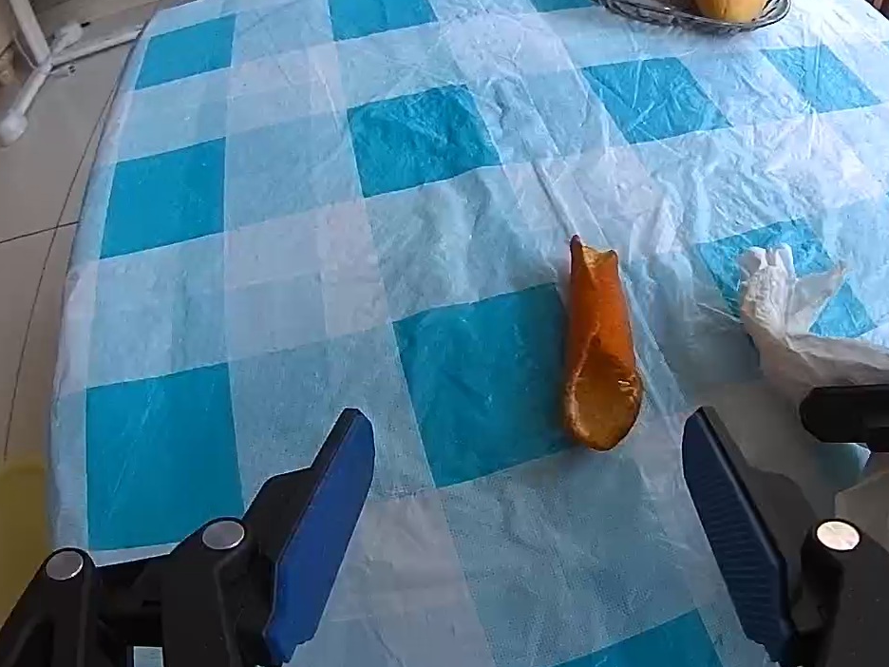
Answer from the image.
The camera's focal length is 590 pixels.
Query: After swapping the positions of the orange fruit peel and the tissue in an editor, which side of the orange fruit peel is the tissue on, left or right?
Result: Left.
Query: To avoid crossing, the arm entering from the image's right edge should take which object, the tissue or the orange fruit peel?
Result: The tissue.
